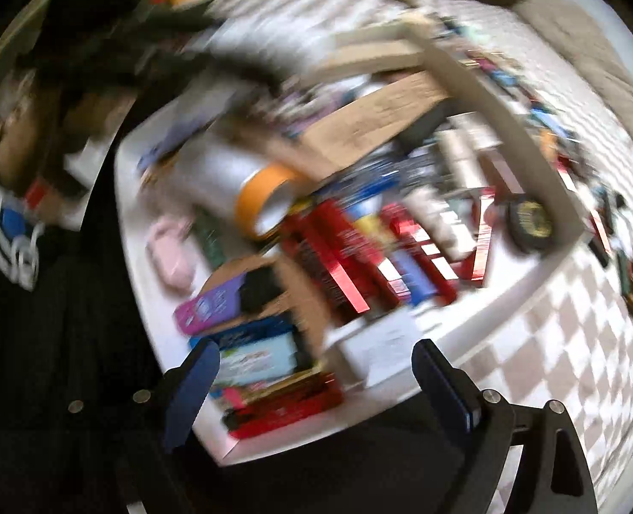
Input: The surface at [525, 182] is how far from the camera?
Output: About 0.181 m.
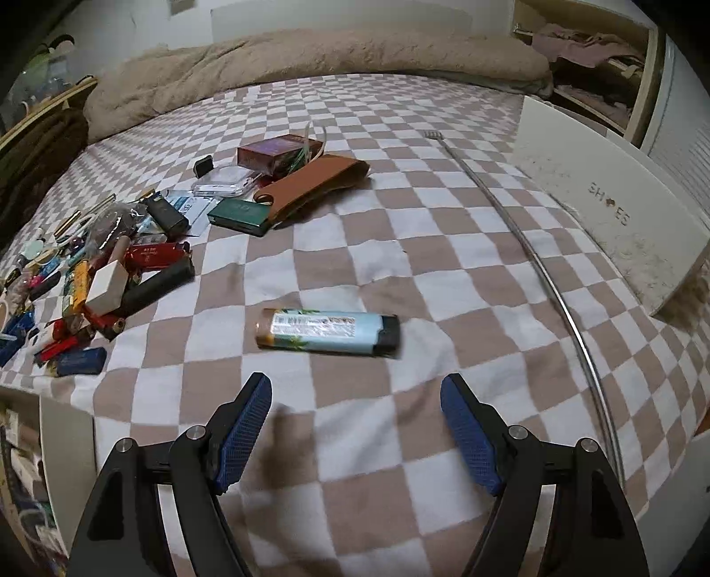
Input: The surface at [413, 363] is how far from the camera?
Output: About 0.141 m.
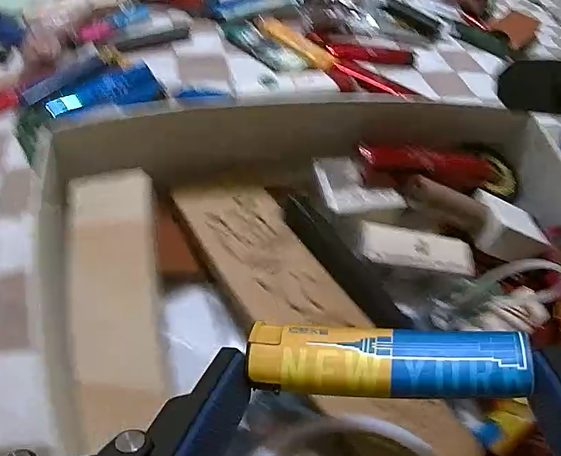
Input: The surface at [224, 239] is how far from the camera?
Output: About 0.180 m.
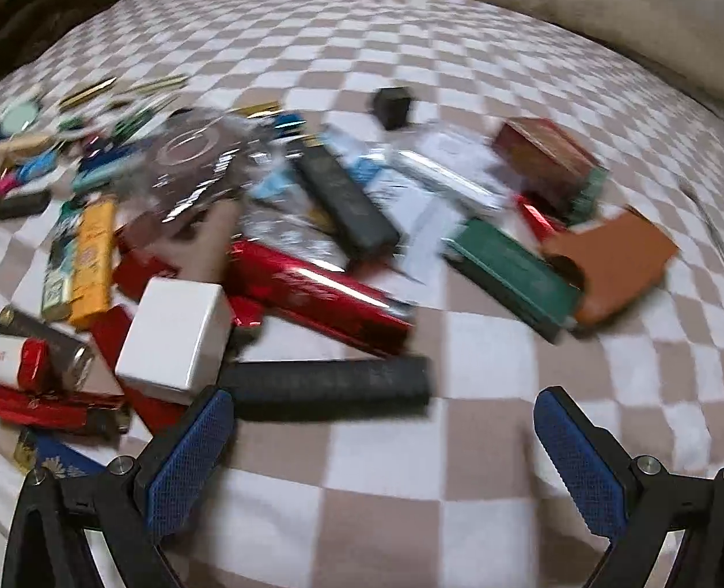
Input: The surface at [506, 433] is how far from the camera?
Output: About 0.117 m.
